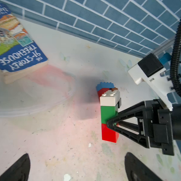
(1) How far would the fingers have to move in a straight line to touch the white oblong brick near (109, 98)?
Solution: 146 mm
